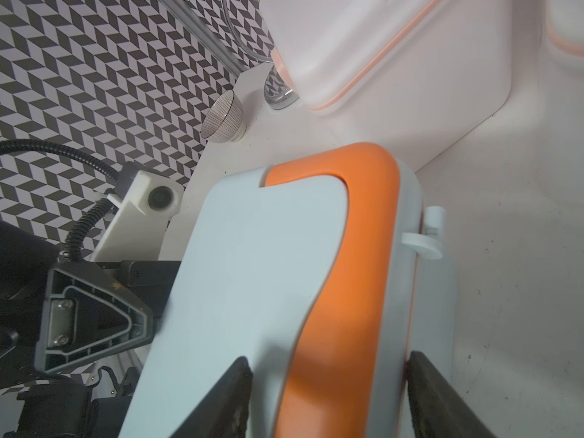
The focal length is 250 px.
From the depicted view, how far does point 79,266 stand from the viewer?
0.552 feet

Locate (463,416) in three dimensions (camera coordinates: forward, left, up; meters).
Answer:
(0.056, -0.043, -0.046)

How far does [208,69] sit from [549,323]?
2.716 feet

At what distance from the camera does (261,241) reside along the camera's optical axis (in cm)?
12.3

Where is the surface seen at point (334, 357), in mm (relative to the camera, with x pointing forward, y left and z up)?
(75, -14, -41)

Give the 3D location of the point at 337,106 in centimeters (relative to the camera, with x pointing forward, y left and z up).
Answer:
(17.5, -3.4, 7.5)

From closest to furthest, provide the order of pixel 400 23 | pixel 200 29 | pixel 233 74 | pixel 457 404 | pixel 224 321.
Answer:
1. pixel 457 404
2. pixel 224 321
3. pixel 400 23
4. pixel 200 29
5. pixel 233 74

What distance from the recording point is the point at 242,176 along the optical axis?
0.162m

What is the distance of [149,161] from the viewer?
653mm

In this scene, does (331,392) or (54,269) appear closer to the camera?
(331,392)

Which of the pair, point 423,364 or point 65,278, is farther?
point 65,278

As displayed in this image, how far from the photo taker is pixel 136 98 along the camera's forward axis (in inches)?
24.40

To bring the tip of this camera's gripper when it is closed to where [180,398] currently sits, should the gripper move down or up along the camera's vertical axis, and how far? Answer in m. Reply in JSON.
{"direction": "down", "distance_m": 0.024}

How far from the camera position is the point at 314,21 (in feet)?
0.568

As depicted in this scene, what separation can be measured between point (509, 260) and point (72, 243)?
0.316 m

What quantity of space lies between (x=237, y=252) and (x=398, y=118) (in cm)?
15.9

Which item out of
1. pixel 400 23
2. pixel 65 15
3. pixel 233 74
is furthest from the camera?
pixel 233 74

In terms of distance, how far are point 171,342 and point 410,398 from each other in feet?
0.408

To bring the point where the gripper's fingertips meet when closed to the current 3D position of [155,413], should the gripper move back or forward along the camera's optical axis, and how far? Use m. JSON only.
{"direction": "forward", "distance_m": 0.032}

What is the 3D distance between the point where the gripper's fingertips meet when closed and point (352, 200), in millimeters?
63

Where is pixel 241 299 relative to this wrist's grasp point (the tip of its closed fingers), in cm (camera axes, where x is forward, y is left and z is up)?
(2.2, 3.2, 1.9)

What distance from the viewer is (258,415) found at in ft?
0.273

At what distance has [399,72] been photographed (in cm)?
16.7

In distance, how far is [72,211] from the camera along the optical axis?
1.887 feet

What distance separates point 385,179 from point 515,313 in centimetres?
15.7

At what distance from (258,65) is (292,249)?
0.678 metres
